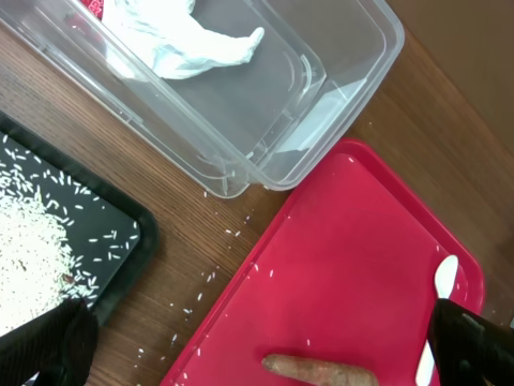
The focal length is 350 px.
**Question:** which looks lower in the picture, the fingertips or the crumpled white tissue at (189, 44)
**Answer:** the fingertips

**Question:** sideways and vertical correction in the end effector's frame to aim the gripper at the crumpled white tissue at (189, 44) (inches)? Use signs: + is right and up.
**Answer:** (-2.6, 2.2)

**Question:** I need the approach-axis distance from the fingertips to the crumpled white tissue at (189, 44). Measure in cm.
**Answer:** 26.0

